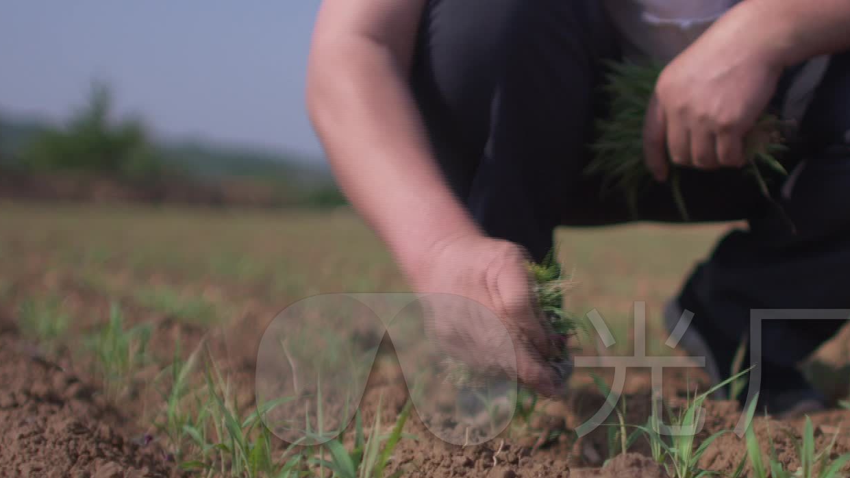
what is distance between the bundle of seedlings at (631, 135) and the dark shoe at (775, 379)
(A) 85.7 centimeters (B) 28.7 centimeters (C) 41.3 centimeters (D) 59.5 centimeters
(B)
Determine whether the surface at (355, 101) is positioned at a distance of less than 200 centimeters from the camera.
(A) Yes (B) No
(A)
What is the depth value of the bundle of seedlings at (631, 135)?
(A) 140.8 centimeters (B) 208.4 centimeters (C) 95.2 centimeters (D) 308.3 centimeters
(C)
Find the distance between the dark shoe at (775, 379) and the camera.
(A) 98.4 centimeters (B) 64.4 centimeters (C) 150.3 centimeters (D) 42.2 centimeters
(A)
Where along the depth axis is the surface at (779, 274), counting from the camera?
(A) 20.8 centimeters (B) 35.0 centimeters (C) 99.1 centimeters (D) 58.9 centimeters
(C)
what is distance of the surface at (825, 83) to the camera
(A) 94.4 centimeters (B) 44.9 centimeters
(A)
